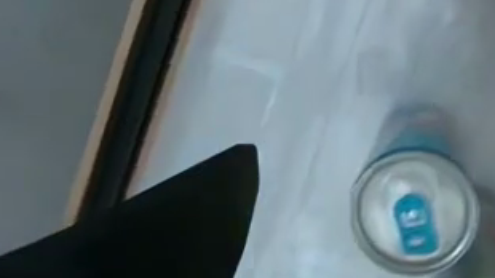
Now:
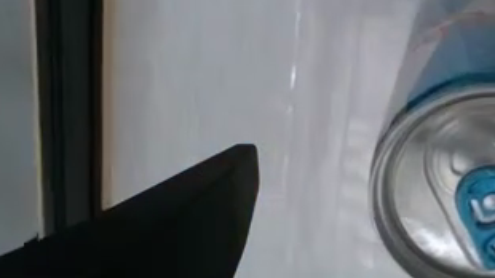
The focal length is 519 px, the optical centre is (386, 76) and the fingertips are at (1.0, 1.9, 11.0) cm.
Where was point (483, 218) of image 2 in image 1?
[406, 223]
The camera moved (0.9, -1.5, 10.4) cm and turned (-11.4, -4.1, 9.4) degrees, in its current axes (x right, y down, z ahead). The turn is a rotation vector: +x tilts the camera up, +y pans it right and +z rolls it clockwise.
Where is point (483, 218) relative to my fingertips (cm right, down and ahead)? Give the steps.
Same point in image 1: (406, 223)
Lens distortion: small
Corrected for the turn = (406, 223) rotated by (11.4, 4.1, -9.4) degrees = (457, 109)
Shift in y = 109 - 218 = -109 px
Pixels from centre = 109 - 76 = 33 px
Depth = (focal length * move down - pixels from centre * move ahead) / shift = (519 * (-1.5) - 33 * 10.4) / (-109) = (-778.5 - 343.2) / (-109) = -1121.7 / (-109) = 10.3 cm
Right of the camera = (x - centre x) * depth / focal length = (483 - 386) * 10.3 / 519 = 1.9 cm
Down from the camera = (y - centre y) * depth / focal length = (218 - 76) * 10.3 / 519 = 2.8 cm
From the fingertips = (right, down, depth) - fingertips = (1.9, 2.8, 10.3) - (1.0, 1.9, 11.0) = (0.9, 0.9, -0.7) cm
Would closing now pinch that exact spot? yes
